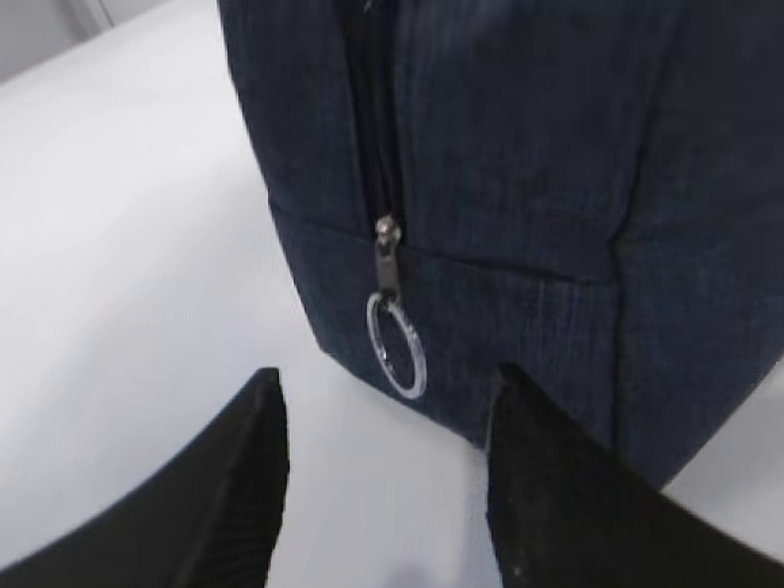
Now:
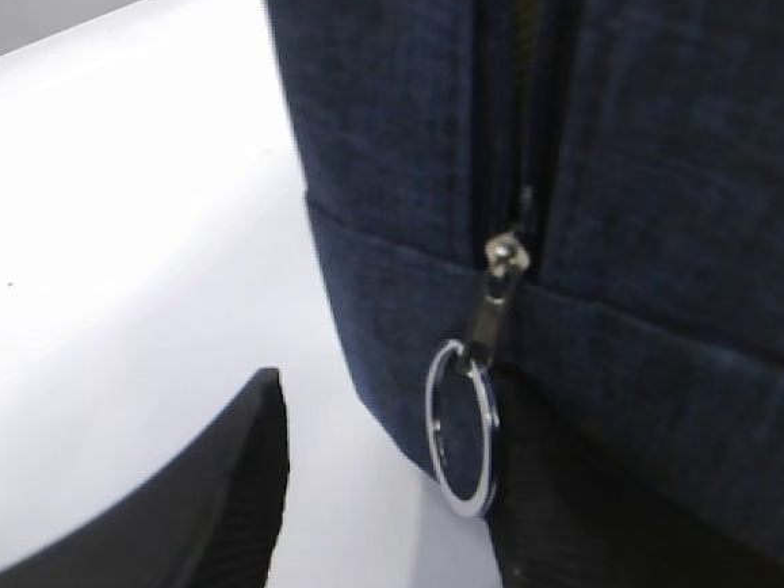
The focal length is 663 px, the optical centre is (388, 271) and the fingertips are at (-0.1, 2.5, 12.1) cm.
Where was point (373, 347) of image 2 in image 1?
[322, 299]
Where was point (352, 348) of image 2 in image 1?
[309, 302]
